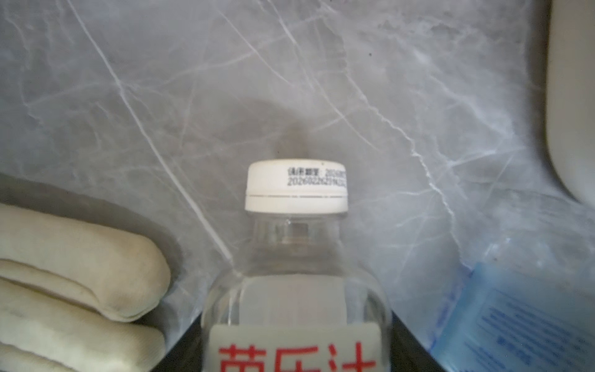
| sensor-to-cream glove @ (80, 263) distance | 0.093 m |
| viewer distance to the point at (267, 89) | 0.114 m |
| the point at (422, 183) observed depth | 0.115 m |
| lens-to-point at (400, 99) distance | 0.116 m |
| depth at the point at (477, 61) | 0.119 m |
| depth of the point at (158, 151) | 0.111 m |
